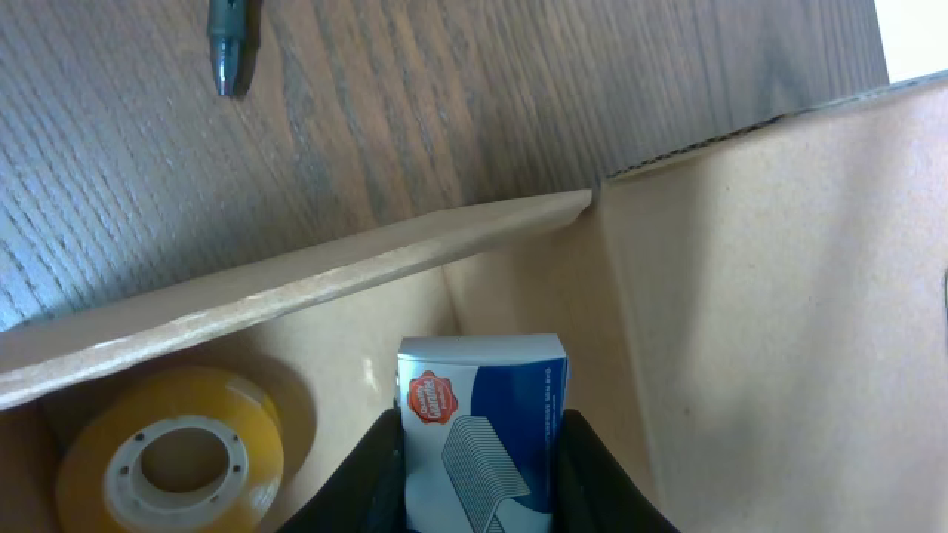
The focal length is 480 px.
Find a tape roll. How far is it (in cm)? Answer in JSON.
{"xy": [196, 401], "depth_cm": 13.8}
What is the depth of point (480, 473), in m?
0.08
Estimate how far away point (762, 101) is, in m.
0.25
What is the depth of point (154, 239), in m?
0.15
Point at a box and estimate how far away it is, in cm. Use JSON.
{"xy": [482, 382], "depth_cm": 8.0}
